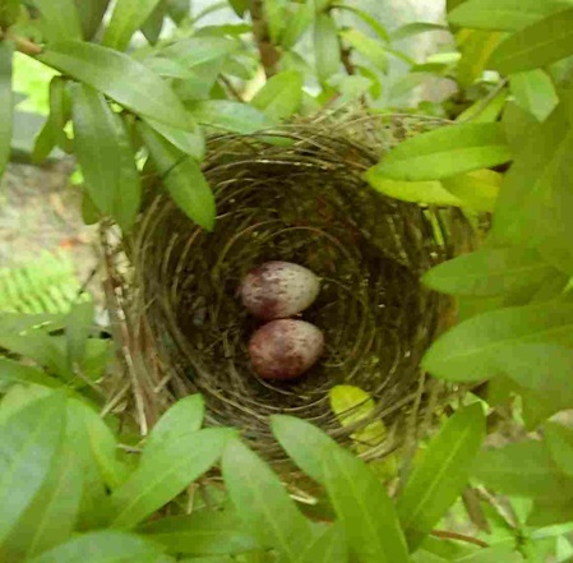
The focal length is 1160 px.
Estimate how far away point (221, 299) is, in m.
0.312
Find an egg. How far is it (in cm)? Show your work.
Location: (278, 290)
Endpoints: (241, 295), (319, 284)
Span in pixels = sqrt((319 - 241)^2 + (295 - 284)^2) = 79 px
Physical span: about 2.1 cm
Depth = focal length * physical span / span in pixels = 1160 * 2.1 / 79 = 30.8 cm
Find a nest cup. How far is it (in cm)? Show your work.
Location: (309, 232)
Endpoints: (133, 373), (454, 210)
Span in pixels = sqrt((454 - 133)^2 + (373 - 210)^2) = 360 px
Physical span: about 8.9 cm
Depth = focal length * physical span / span in pixels = 1160 * 8.9 / 360 = 28.7 cm
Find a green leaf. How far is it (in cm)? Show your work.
Location: (119, 79)
Endpoints: (51, 45), (192, 124)
Span in pixels = sqrt((192 - 51)^2 + (124 - 45)^2) = 162 px
Physical span: about 2.9 cm
Depth = focal length * physical span / span in pixels = 1160 * 2.9 / 162 = 20.8 cm
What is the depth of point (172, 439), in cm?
21.2
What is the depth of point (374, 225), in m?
0.285
